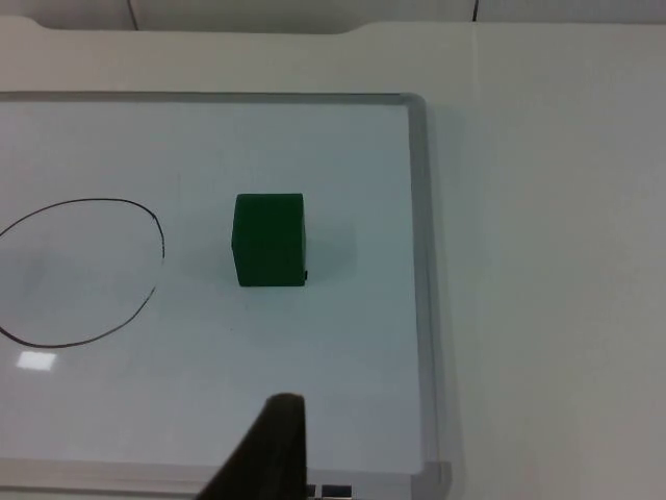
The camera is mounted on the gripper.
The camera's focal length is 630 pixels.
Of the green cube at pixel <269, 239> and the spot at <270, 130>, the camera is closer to the green cube at pixel <269, 239>.
